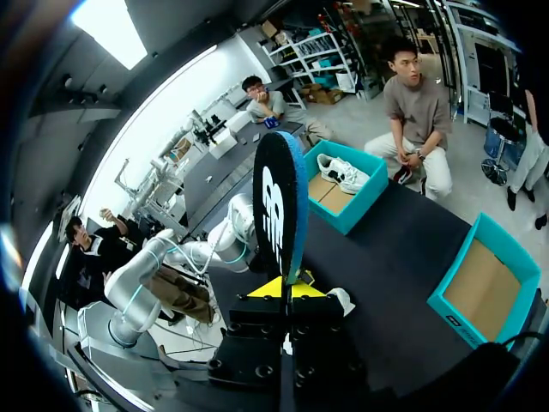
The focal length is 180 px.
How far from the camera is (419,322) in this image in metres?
0.359

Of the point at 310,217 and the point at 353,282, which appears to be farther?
the point at 310,217

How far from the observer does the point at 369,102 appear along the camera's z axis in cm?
251.5

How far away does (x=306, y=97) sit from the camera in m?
3.433

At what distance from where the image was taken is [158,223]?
2.006m

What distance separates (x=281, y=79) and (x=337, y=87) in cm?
143.7

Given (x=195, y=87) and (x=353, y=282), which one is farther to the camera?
(x=195, y=87)

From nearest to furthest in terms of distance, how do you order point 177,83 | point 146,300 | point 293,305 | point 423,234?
point 293,305
point 146,300
point 423,234
point 177,83

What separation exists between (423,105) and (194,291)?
8.266ft

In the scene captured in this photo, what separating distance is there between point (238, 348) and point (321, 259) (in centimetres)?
63.5

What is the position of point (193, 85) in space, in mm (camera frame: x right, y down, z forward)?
(-2249, -2987, 3065)

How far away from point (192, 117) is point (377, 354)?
1876 mm

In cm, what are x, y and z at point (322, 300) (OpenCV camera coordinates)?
(1.8, 4.7, 8.5)

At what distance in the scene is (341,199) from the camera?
2.502 ft

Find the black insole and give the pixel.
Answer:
(276, 202)

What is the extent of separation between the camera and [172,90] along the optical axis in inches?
113.37

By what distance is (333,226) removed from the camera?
2.285 feet

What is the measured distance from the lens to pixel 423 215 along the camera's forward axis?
53.4cm
